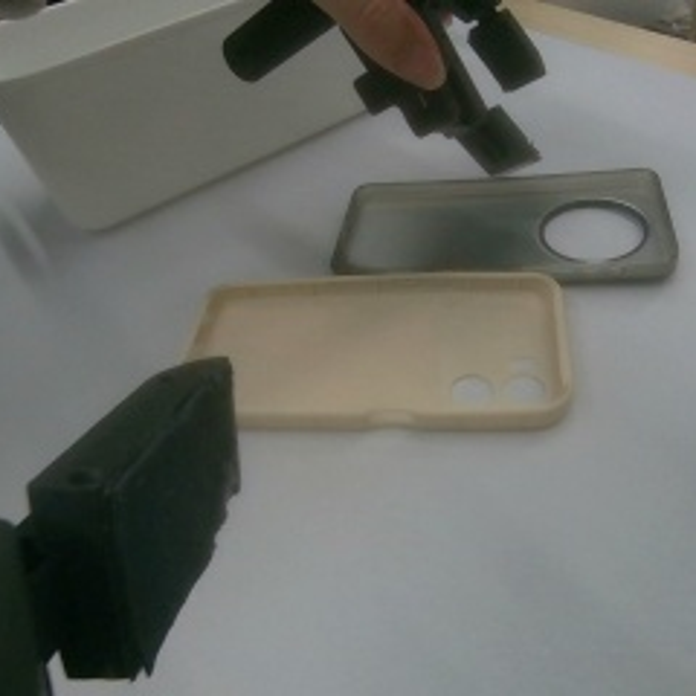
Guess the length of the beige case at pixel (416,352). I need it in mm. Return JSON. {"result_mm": 168}
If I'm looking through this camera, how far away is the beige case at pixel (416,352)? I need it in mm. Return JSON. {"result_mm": 273}
